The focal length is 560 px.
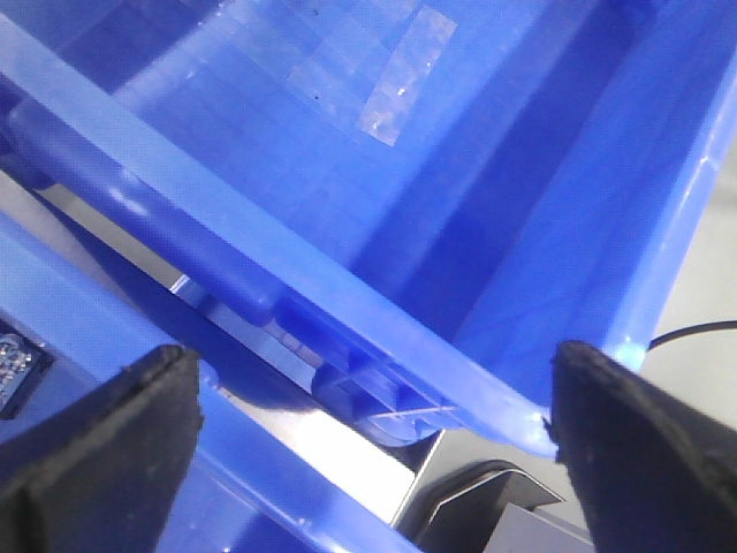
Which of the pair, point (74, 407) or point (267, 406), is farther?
point (267, 406)

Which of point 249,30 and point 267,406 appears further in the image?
point 249,30

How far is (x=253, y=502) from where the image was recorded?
162mm

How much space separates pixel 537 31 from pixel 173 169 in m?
0.376

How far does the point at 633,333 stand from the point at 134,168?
0.582ft

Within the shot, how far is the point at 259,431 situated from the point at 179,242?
0.068 m

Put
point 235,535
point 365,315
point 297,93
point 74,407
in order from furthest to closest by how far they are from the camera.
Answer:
point 297,93 → point 235,535 → point 365,315 → point 74,407

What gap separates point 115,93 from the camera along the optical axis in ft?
1.126

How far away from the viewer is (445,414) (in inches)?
7.93

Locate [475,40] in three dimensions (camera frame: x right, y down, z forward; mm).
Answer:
(82, -163, 442)

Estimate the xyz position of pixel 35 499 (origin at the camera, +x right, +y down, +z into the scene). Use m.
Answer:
(-0.038, 0.028, 0.064)

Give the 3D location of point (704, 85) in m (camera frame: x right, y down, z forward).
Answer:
(0.160, -0.079, 0.272)

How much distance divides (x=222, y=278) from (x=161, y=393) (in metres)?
0.102

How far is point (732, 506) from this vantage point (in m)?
0.063

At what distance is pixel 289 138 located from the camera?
367mm

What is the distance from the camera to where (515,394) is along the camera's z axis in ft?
0.584

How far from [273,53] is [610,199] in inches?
9.26

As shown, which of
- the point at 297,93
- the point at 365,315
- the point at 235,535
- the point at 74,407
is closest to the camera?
the point at 74,407

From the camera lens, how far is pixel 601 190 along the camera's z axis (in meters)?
0.303

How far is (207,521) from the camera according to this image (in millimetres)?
287

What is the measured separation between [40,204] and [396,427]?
0.230 metres

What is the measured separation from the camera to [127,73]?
1.141ft

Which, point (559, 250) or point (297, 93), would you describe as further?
point (297, 93)
